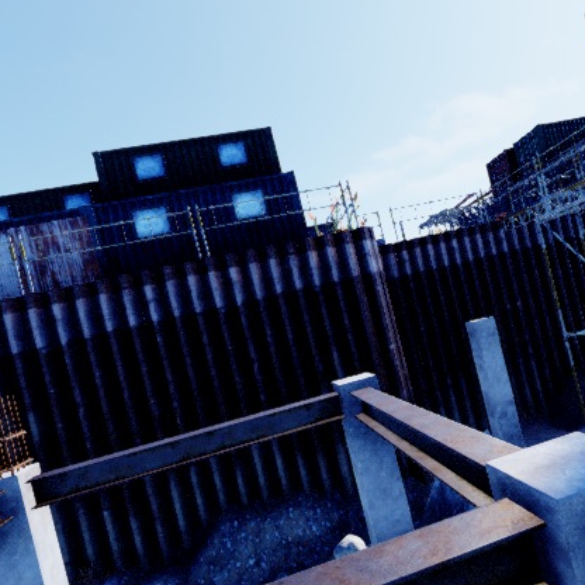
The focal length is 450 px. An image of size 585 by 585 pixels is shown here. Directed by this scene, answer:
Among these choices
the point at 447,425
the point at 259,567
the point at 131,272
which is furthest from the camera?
the point at 131,272

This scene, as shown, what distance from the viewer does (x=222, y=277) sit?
1153 centimetres

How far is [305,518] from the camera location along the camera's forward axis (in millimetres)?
10451

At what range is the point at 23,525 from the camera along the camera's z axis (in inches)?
243

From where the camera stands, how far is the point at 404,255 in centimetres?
1598

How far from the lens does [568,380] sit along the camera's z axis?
52.5 feet

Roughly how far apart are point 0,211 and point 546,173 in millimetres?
24140

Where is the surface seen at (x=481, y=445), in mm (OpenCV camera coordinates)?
(1354, 1091, 3006)

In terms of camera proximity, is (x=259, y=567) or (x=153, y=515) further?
(x=153, y=515)

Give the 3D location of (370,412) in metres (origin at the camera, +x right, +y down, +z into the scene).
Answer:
(1.13, 1.72, 6.20)

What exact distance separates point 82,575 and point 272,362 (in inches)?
245

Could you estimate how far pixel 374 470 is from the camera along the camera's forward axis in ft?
21.6

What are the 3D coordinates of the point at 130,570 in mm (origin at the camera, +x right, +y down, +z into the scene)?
(-3642, 6359, 10446)

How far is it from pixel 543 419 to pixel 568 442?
15.9 metres

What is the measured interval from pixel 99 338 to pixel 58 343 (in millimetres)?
850

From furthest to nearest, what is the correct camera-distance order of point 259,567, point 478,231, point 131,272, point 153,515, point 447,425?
point 478,231, point 131,272, point 153,515, point 259,567, point 447,425

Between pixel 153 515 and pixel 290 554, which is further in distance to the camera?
pixel 153 515

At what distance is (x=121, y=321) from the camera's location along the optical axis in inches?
442

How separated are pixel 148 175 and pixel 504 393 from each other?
13637 millimetres

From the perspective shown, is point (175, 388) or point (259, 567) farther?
point (175, 388)

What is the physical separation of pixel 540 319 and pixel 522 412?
143 inches

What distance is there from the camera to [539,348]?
16048 millimetres

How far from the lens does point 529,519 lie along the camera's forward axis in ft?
6.24
